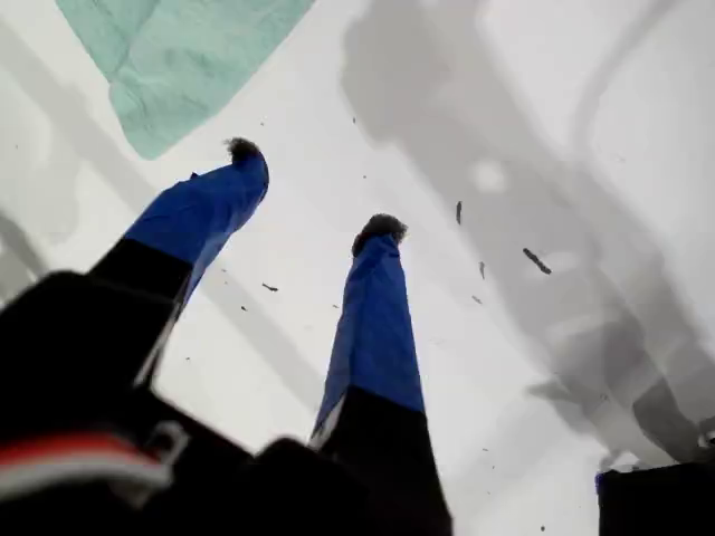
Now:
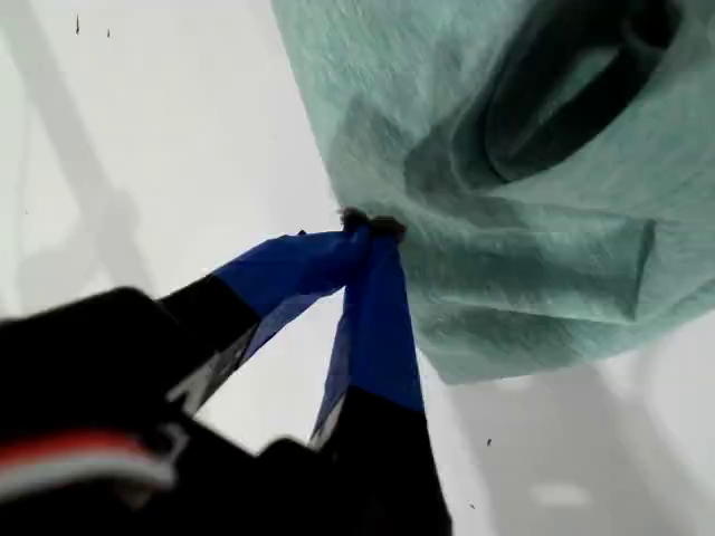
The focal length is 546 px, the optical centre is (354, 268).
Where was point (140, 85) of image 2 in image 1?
out of view
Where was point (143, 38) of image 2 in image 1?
out of view
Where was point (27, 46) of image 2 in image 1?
out of view
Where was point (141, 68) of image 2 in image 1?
out of view
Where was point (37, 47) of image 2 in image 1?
out of view
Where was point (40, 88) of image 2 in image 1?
out of view
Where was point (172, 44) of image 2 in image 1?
out of view
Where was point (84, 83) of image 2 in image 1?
out of view
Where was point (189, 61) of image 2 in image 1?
out of view
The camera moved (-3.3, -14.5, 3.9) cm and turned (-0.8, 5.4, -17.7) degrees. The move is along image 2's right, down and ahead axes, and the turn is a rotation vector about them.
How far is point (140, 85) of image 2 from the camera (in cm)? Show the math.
Match in image 1: out of view, so can't triangulate
Estimated depth: about 23.7 cm
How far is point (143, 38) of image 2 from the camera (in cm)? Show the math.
Match in image 1: out of view, so can't triangulate
Estimated depth: about 22.7 cm
